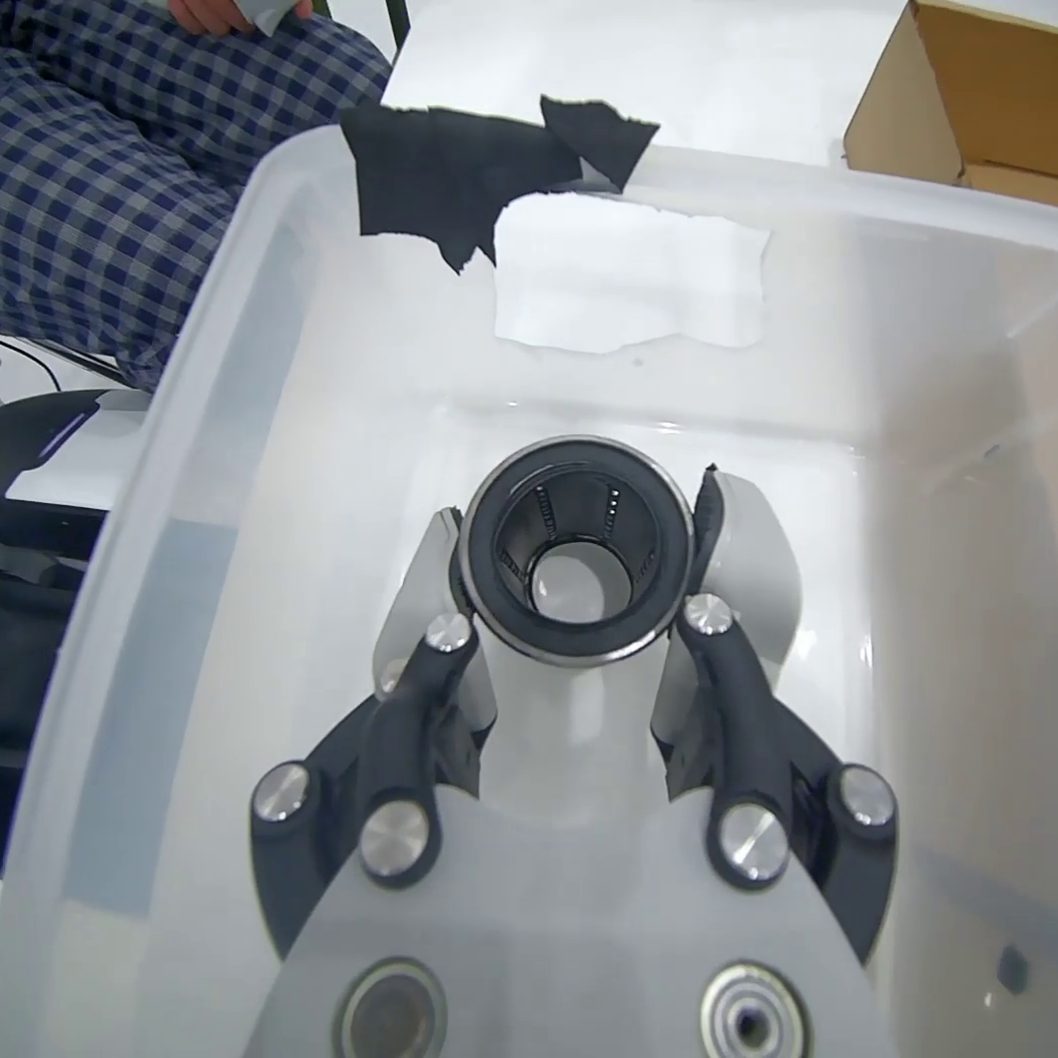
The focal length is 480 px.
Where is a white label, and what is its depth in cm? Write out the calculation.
Position in the image: (630, 288)
Edge pixels: (497, 272), (762, 277)
Span in the image = sqrt((762 - 497)^2 + (277 - 272)^2) = 265 px
Actual span: about 6.9 cm
Depth = focal length * actual span / span in the image = 480 * 6.9 / 265 = 12.5 cm
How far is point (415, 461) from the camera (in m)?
0.186
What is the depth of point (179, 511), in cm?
8.5
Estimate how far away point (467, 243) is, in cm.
12.0
